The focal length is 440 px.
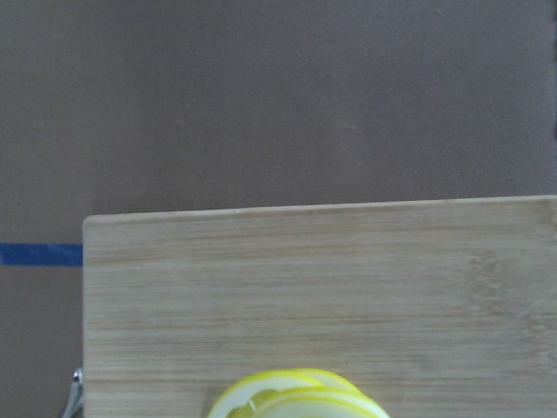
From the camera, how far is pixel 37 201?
0.205 meters

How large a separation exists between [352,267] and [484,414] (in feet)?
0.235

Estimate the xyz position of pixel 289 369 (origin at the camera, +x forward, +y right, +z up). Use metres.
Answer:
(0.167, 0.004, -0.061)

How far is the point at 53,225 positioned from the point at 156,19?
106 mm

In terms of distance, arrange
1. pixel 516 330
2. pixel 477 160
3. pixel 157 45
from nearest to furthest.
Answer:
pixel 516 330
pixel 477 160
pixel 157 45

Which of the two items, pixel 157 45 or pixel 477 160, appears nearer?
pixel 477 160

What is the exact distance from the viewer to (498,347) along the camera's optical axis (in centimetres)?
16.0

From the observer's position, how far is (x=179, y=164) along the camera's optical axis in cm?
19.8

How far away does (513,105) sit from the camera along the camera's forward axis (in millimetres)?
182

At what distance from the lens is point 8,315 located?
0.202 meters

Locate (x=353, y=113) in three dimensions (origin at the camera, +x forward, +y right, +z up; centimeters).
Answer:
(19.0, 3.3, 4.1)

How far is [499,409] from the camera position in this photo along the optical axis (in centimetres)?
15.9

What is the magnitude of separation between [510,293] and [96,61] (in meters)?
0.203

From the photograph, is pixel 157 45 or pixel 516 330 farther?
pixel 157 45

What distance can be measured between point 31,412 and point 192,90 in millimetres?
163

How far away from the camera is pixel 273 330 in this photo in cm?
16.9

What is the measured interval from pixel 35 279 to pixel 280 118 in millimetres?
134

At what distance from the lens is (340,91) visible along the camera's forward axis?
0.191m

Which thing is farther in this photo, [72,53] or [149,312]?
[72,53]

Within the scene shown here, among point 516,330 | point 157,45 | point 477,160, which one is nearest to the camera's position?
point 516,330

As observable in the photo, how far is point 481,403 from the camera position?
0.159 metres

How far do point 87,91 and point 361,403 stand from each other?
0.580 feet

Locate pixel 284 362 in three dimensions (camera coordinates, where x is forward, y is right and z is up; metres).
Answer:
(0.168, 0.002, -0.059)
